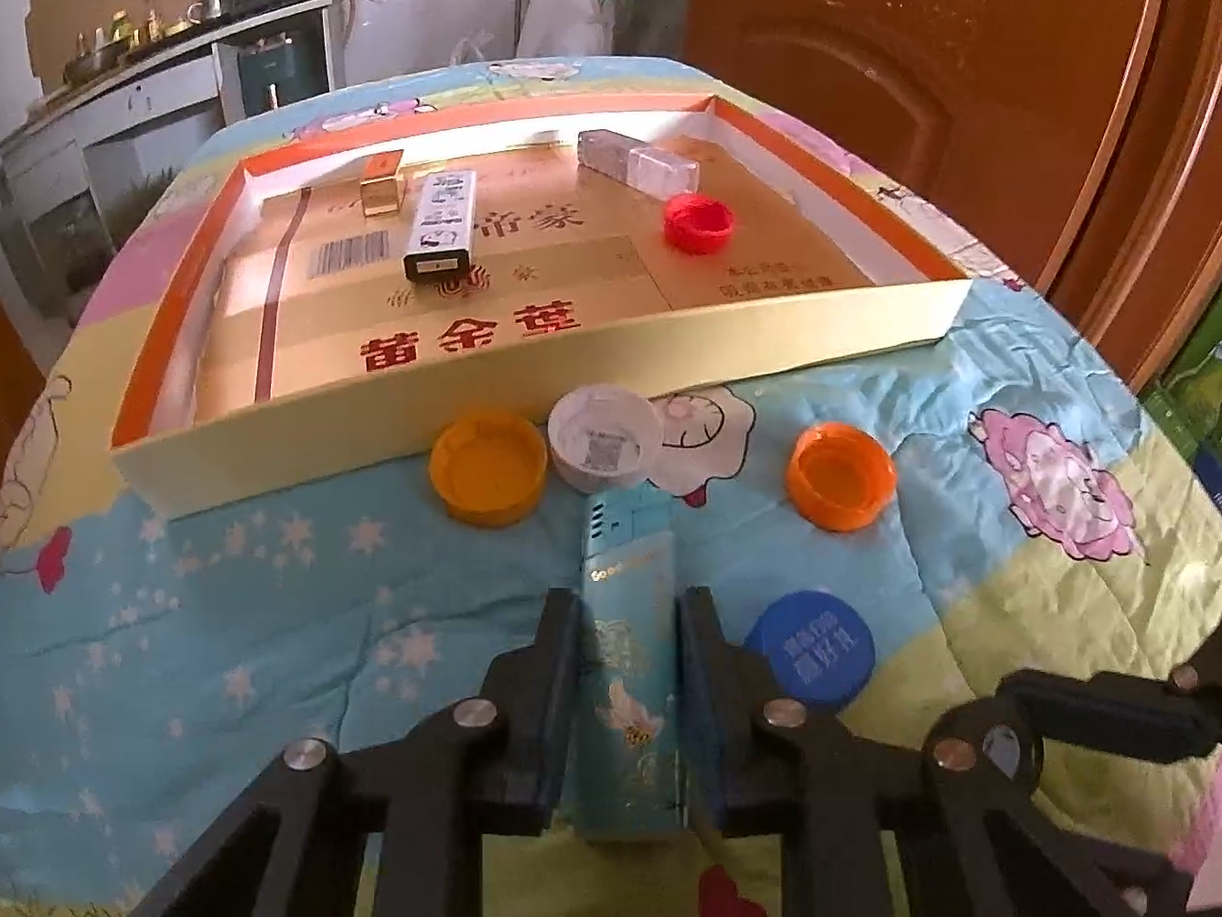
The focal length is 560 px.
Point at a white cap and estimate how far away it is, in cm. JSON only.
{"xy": [604, 444], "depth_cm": 14.9}
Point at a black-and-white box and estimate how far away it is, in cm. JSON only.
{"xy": [439, 238], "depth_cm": 19.2}
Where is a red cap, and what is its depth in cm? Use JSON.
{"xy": [698, 221], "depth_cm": 23.3}
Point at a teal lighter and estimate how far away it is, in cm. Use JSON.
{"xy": [629, 673], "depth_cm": 10.9}
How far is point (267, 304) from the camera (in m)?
0.18
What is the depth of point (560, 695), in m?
0.09
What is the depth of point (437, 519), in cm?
14.0
